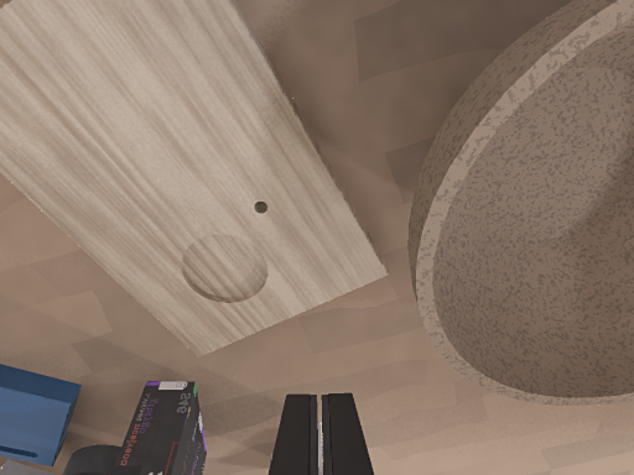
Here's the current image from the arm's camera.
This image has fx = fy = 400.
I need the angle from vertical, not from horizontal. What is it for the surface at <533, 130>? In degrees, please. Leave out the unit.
90
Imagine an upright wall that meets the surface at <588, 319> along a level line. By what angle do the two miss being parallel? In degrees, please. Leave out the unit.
25
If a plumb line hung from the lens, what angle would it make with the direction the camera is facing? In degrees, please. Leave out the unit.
33
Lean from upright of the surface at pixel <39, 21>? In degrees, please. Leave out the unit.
90
